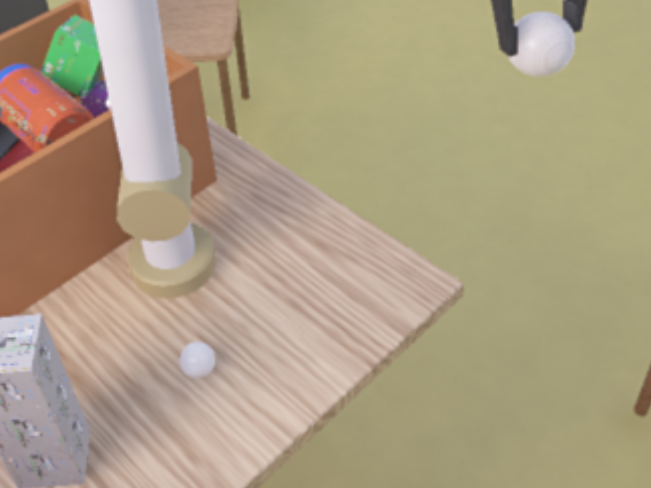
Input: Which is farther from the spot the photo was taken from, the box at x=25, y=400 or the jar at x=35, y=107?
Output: The jar
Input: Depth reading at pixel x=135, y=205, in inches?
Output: 38.9 inches
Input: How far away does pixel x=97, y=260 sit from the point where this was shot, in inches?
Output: 45.6 inches
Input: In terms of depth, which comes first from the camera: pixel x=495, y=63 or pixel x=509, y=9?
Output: Pixel x=509, y=9
